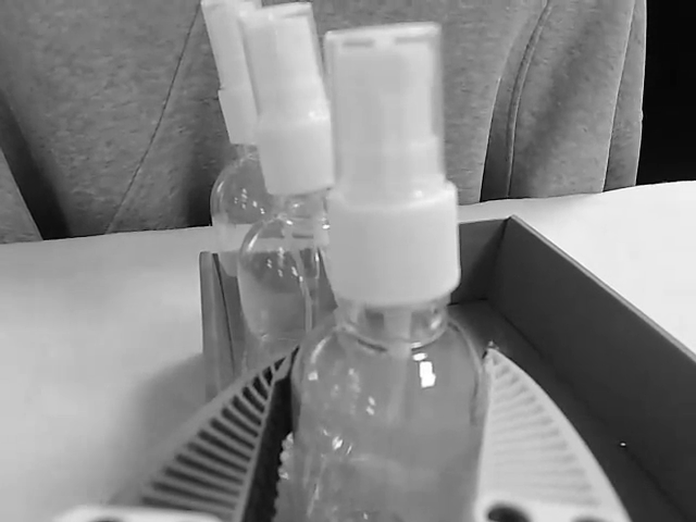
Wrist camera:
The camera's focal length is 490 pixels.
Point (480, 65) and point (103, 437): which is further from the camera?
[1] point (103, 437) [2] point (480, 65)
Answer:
[2] point (480, 65)
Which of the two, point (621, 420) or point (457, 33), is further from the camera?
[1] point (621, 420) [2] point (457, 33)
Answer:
[2] point (457, 33)
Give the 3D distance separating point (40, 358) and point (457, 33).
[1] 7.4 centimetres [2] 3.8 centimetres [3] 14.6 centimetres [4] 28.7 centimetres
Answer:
[4] 28.7 centimetres
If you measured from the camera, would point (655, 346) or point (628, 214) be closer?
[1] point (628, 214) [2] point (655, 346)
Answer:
[2] point (655, 346)
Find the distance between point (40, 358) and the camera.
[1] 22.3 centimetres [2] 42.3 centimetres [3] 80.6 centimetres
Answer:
[1] 22.3 centimetres
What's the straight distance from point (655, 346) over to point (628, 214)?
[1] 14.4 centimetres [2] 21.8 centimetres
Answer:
[2] 21.8 centimetres
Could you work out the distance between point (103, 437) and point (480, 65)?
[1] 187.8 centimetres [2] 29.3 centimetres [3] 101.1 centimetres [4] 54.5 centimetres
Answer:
[2] 29.3 centimetres
